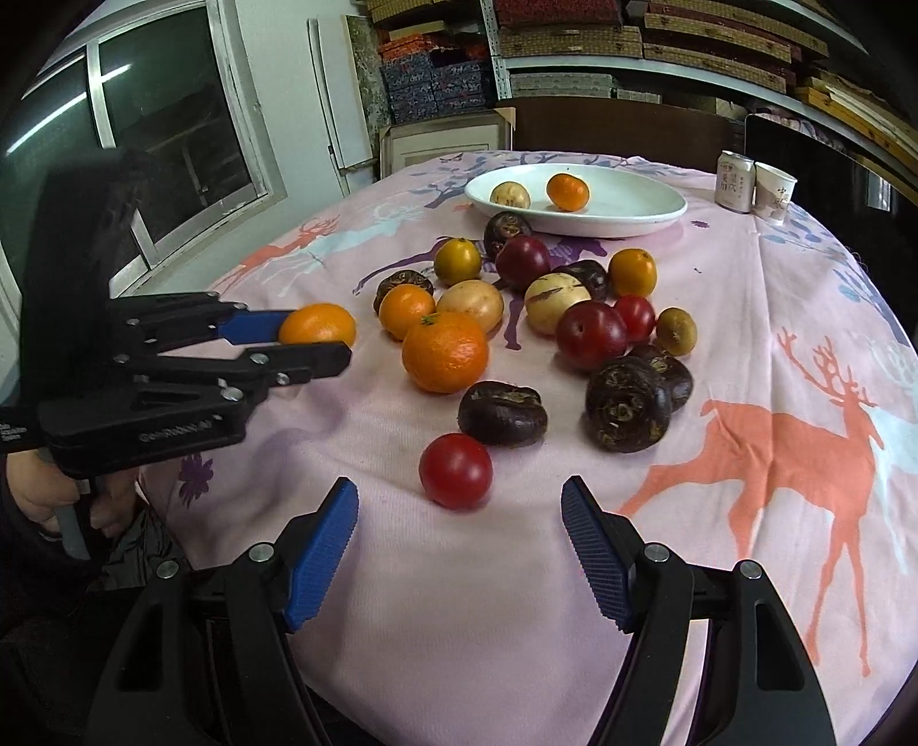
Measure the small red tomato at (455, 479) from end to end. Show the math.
Actual size ≈ 3.1 cm
Edges: (455, 433), (455, 511)
Apparent size = 511 − 433 = 78 px
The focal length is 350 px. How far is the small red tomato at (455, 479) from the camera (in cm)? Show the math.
Depth = focal length × actual size / apparent size = 350 × 3.1 / 78 = 13.9 cm
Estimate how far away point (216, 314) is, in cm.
14.8
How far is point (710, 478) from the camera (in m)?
0.128
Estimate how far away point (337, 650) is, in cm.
9.5
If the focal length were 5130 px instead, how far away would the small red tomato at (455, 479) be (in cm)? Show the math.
Depth = focal length × actual size / apparent size = 5130 × 3.1 / 78 = 203.9 cm
